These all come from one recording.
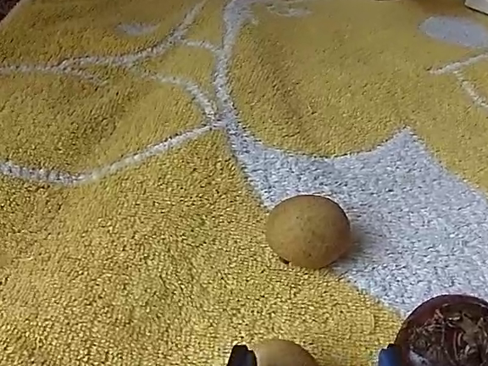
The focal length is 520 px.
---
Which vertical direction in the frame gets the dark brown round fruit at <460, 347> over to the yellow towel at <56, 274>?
up

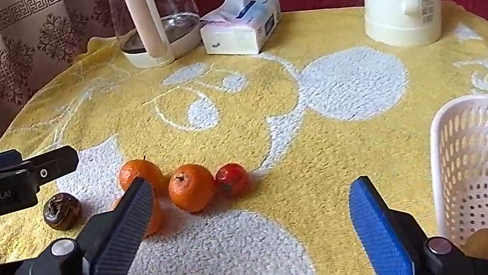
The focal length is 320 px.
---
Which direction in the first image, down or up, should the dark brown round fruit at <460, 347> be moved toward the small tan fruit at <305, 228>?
up

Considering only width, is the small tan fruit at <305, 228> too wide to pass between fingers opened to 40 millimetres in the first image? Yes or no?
No

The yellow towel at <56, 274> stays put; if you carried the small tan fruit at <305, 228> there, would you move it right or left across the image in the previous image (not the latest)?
left

